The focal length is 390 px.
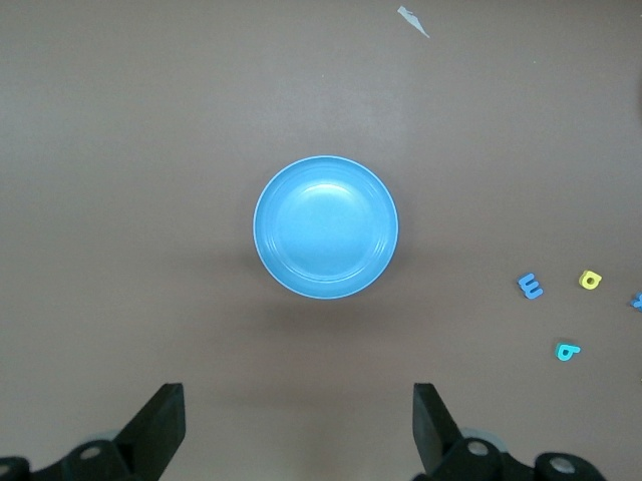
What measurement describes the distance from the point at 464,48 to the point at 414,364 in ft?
1.48

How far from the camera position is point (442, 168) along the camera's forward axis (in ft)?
1.76

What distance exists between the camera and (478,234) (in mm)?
553

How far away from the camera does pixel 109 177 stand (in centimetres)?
54.5

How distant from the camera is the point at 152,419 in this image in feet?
0.40

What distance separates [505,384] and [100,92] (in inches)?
28.45

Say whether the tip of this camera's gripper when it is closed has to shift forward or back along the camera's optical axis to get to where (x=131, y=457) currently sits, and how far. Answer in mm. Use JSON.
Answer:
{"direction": "back", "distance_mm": 52}

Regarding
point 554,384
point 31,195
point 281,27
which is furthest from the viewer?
point 554,384

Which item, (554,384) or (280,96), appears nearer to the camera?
(280,96)

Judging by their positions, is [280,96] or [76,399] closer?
[280,96]

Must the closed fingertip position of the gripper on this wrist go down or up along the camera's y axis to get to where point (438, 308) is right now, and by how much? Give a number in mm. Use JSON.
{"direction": "down", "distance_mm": 31}

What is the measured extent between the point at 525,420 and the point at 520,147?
41.9 centimetres

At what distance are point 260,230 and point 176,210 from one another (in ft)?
0.42

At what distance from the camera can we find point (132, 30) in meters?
0.51

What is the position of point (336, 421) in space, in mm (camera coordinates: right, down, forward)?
(20, 278, 608)

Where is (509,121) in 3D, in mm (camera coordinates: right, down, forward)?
(251, -168, 525)

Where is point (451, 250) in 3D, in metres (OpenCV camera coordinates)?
(0.183, 0.007, 0.558)

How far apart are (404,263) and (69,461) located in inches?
19.63

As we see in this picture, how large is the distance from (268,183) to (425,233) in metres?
0.23

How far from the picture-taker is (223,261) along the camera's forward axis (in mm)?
564

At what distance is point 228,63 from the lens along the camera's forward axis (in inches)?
20.30

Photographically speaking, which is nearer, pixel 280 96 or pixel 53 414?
pixel 280 96

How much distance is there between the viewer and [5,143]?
538 millimetres

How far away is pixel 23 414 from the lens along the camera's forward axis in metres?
0.61

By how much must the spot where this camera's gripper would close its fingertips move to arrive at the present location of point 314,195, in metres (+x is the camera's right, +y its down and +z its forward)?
(-0.003, -0.130, 0.377)

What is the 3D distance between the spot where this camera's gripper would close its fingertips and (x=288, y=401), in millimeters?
477

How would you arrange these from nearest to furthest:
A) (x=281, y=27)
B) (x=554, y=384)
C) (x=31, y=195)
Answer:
(x=281, y=27), (x=31, y=195), (x=554, y=384)
